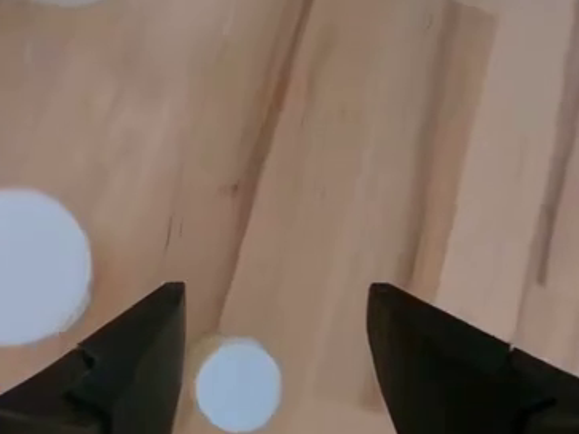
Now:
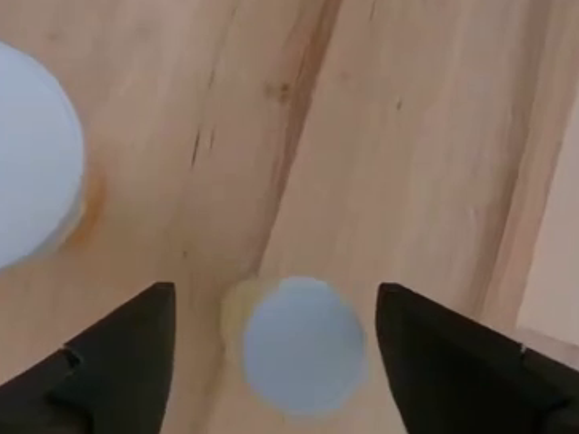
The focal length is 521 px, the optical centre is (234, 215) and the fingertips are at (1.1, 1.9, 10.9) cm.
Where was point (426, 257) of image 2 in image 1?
[349, 316]
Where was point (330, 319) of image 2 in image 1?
[258, 370]
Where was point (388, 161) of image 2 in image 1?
[316, 242]
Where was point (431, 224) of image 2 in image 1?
[351, 290]
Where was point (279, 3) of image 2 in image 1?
[230, 124]
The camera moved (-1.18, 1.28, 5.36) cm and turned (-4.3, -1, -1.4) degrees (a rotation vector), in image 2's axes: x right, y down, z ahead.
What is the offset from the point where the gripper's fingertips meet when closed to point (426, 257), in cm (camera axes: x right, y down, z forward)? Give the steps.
In image 1: (349, 316)
Lens distortion: small
Without the rotation = (349, 316) rotated by (4.3, 1, 1.4) degrees = (355, 279)
Shift in x = 355 - 426 = -71 px
Pixels from centre = 355 - 234 = 121 px
Depth = (focal length * move right - pixels from centre * move ahead) / shift = (521 * (-1.18) - 121 * 5.36) / (-71) = (-614.78 - 648.56) / (-71) = -1263.34 / (-71) = 17.8 cm
Right of the camera = (x - centre x) * depth / focal length = (426 - 234) * 17.8 / 521 = 6.6 cm
Down from the camera = (y - centre y) * depth / focal length = (257 - 215) * 17.8 / 521 = 1.4 cm
From the fingertips = (right, down, depth) - fingertips = (6.6, 1.4, 17.8) - (1.1, 1.9, 10.9) = (5.5, -0.5, 6.9) cm
Between the fingers? no
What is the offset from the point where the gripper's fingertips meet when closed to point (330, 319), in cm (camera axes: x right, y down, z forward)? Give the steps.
In image 1: (258, 370)
Lens distortion: small
Without the rotation = (258, 370) rotated by (4.3, 1, 1.4) degrees = (263, 329)
Shift in x = 263 - 330 = -67 px
Pixels from centre = 263 - 234 = 29 px
Depth = (focal length * move right - pixels from centre * move ahead) / shift = (521 * (-1.18) - 29 * 5.36) / (-67) = (-614.78 - 155.44) / (-67) = -770.22 / (-67) = 11.5 cm
Right of the camera = (x - centre x) * depth / focal length = (330 - 234) * 11.5 / 521 = 2.1 cm
Down from the camera = (y - centre y) * depth / focal length = (319 - 215) * 11.5 / 521 = 2.3 cm
From the fingertips = (right, down, depth) - fingertips = (2.1, 2.3, 11.5) - (1.1, 1.9, 10.9) = (1.0, 0.4, 0.6) cm
Between the fingers? yes
